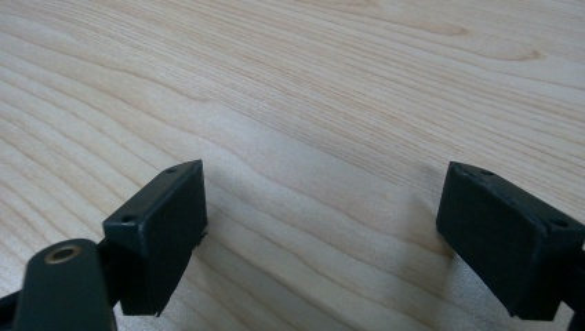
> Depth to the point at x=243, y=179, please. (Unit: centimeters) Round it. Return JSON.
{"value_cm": 11}
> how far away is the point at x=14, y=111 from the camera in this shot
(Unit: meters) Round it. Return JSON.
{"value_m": 0.12}
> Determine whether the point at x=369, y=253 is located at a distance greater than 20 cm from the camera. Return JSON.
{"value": false}
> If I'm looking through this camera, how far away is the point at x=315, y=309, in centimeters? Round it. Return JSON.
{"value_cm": 9}
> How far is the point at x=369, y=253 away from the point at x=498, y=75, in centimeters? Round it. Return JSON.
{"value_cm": 10}
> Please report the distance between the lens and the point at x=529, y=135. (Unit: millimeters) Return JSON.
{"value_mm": 117}
